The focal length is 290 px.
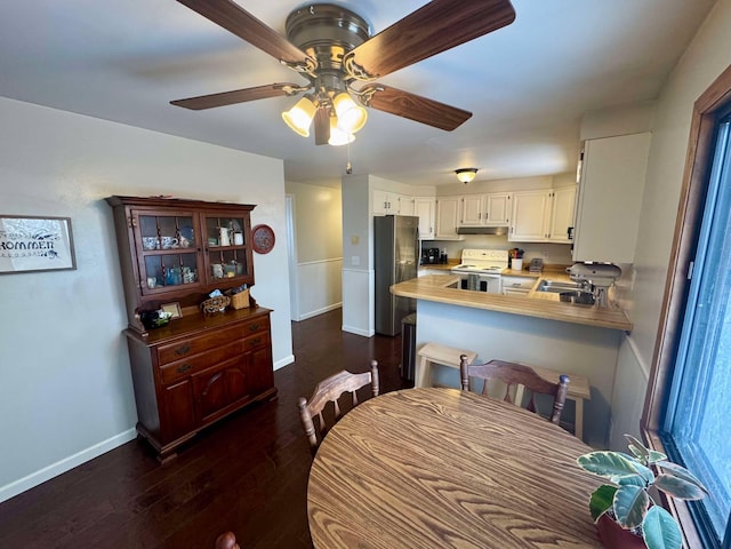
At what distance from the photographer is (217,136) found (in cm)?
230

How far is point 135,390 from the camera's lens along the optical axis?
221cm

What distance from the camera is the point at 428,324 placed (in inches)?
101

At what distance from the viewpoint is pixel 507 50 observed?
1196 mm

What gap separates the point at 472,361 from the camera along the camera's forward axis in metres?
2.34

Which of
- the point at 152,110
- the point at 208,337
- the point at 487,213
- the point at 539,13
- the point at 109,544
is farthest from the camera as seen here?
the point at 487,213

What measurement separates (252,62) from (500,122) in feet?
5.33

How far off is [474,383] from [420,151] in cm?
209

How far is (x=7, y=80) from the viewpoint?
144 cm

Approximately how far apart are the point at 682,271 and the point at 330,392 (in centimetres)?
148

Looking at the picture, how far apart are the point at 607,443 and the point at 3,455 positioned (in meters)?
3.70

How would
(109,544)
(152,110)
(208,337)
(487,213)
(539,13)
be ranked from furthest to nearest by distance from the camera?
(487,213) > (208,337) > (152,110) > (109,544) > (539,13)

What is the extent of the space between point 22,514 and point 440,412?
2.40 metres

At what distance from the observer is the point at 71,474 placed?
6.31 feet

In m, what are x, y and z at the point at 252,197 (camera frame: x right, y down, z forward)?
(-1.09, -0.75, 2.86)

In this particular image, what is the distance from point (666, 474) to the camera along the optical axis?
68 centimetres

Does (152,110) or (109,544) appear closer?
(109,544)

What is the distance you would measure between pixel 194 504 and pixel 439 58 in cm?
264

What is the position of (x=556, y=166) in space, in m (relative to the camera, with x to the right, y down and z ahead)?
(2.30, -1.29, 3.53)

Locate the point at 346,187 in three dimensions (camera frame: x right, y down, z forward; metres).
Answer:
(-0.27, -1.23, 4.14)

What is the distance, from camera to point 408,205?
4.84m

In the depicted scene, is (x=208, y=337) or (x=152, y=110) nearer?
(x=152, y=110)

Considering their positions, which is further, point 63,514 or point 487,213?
point 487,213
